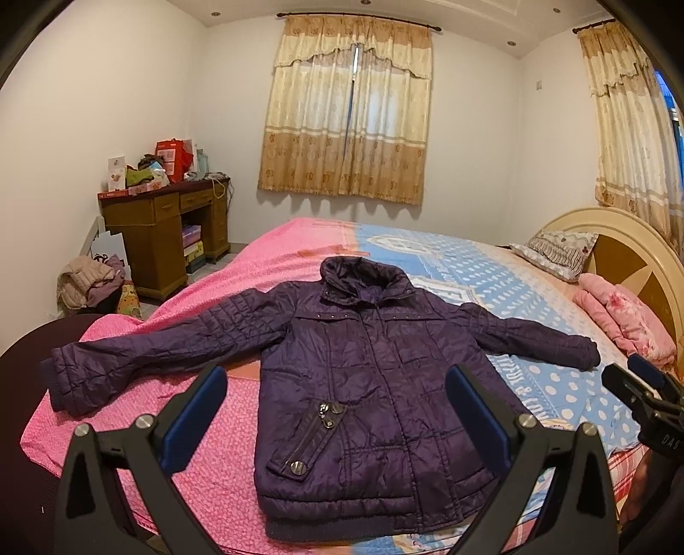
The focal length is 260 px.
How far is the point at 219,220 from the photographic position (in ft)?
6.81

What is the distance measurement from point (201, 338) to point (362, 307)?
32.0 cm

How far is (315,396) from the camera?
1.050 feet

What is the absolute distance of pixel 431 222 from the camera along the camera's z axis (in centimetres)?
215.3

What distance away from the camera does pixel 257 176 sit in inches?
82.39

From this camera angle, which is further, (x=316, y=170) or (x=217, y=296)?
(x=316, y=170)

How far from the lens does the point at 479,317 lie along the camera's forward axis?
52.5 centimetres

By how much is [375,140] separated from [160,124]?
1.83 metres

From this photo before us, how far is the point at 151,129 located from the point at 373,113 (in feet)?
6.00

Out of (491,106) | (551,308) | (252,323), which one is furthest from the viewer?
(491,106)

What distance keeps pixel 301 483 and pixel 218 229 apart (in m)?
2.24

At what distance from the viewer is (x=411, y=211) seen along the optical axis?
2136mm

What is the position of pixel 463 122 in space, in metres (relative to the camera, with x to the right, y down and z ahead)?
(1.130, -1.475, 1.715)

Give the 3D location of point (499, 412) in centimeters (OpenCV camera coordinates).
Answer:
(5.5, 4.0, 6.7)

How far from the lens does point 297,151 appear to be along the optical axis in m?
1.95

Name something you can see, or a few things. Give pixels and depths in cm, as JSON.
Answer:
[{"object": "pink sheet", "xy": [222, 427], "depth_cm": 26.5}, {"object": "purple quilted jacket", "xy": [364, 376], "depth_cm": 35.6}, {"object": "bed", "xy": [534, 299], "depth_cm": 73.4}]

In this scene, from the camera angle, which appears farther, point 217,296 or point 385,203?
point 385,203

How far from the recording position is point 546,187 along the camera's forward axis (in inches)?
54.31
